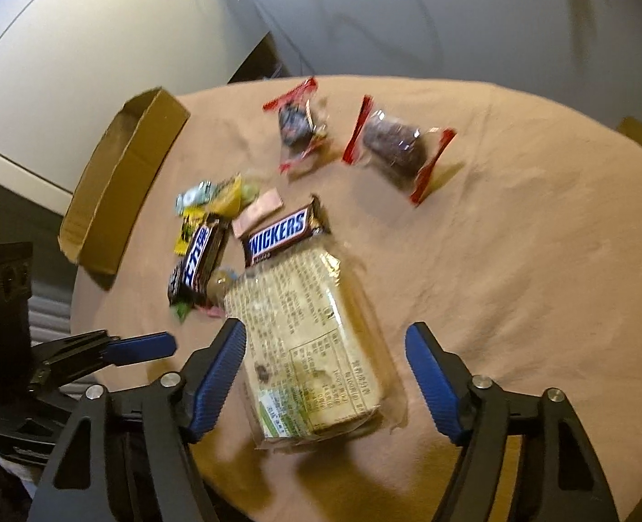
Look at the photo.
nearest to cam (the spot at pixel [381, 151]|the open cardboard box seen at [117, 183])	The spot at pixel [381, 151]
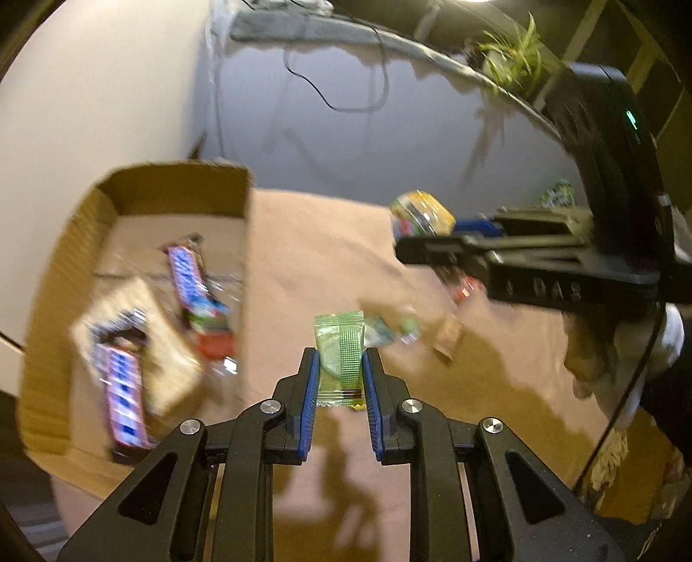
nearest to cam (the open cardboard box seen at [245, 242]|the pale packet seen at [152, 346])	The pale packet
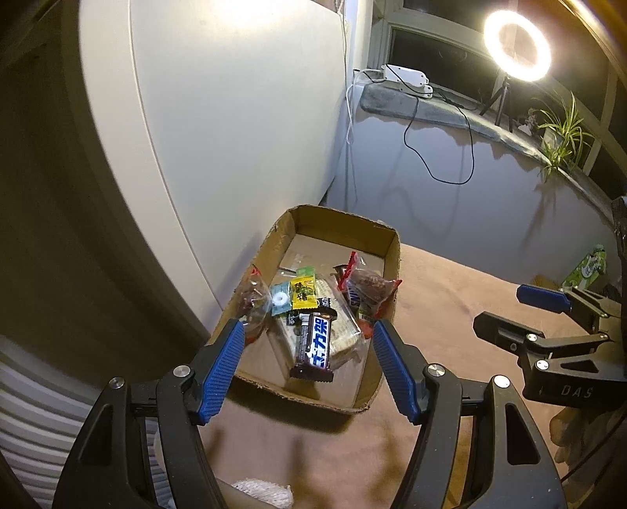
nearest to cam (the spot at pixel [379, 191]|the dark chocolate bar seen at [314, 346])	The dark chocolate bar seen at [314, 346]
